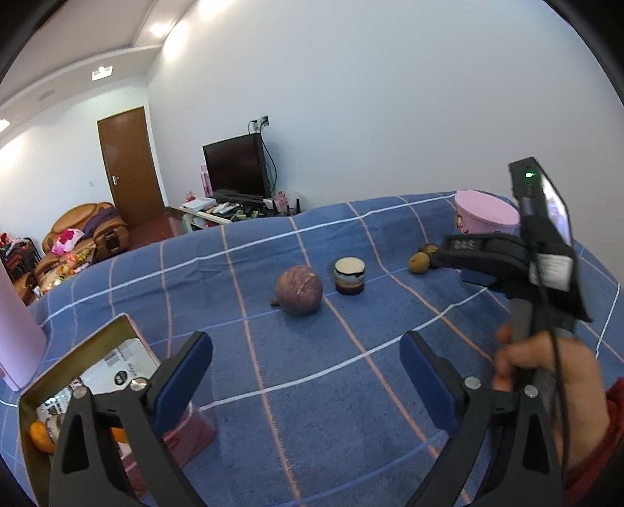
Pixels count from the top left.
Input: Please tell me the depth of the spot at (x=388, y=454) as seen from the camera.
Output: The spot at (x=388, y=454) appears at a camera distance of 11.3 centimetres.
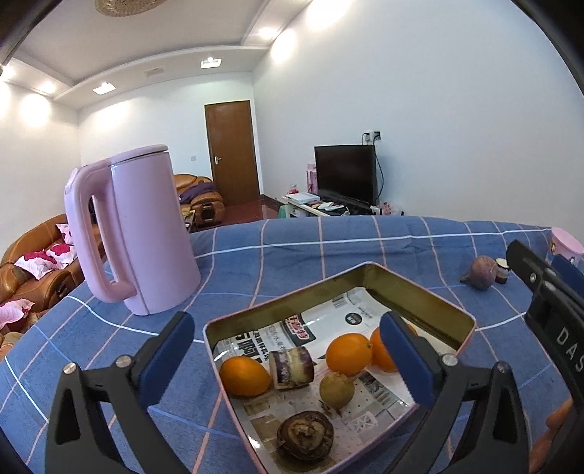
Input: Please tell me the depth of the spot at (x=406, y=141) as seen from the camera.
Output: The spot at (x=406, y=141) appears at a camera distance of 125.8 centimetres.
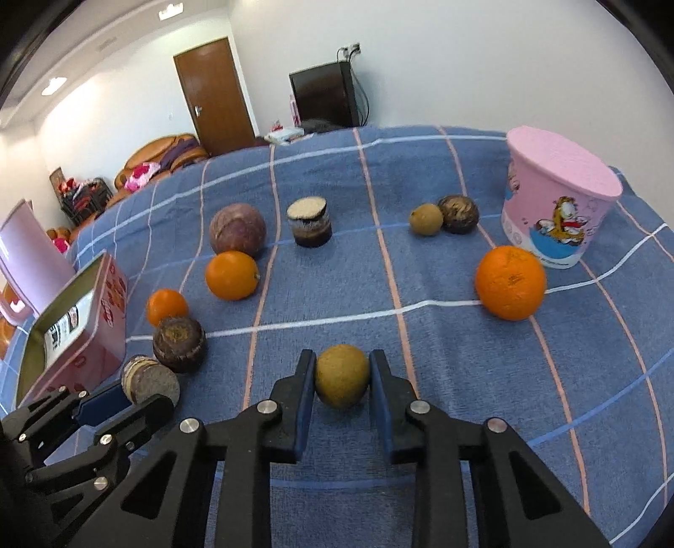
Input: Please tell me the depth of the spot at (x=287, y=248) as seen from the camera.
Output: The spot at (x=287, y=248) appears at a camera distance of 21.8 centimetres.
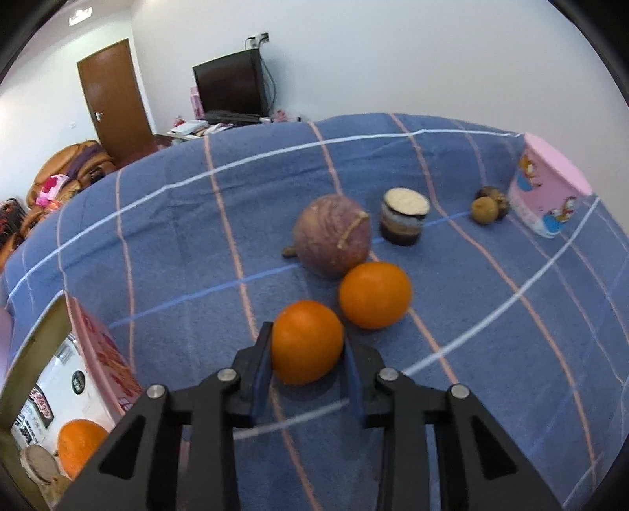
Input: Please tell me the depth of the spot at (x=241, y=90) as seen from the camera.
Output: The spot at (x=241, y=90) appears at a camera distance of 111.8 centimetres.
